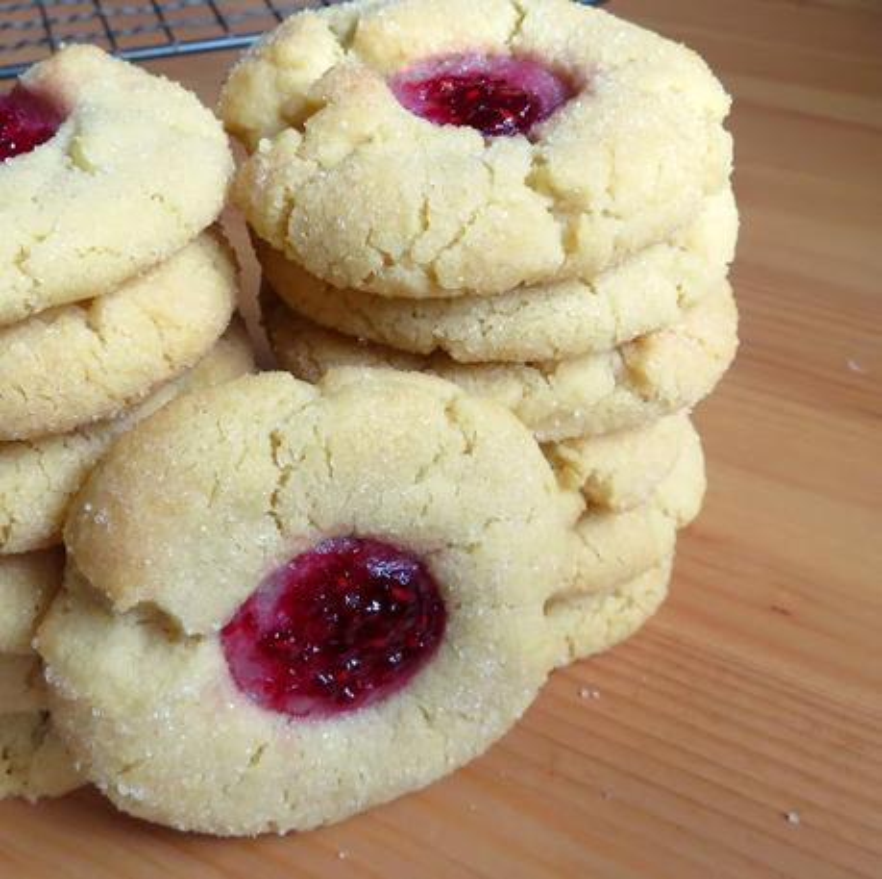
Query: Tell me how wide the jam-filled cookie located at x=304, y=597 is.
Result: 64 mm.
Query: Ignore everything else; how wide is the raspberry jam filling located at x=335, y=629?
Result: 26 mm.
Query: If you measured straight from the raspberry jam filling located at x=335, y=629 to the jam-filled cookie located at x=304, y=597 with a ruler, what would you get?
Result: 6 mm.
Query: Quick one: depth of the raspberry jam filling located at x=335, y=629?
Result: 246 mm.
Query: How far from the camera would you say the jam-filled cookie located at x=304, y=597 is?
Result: 244 mm.
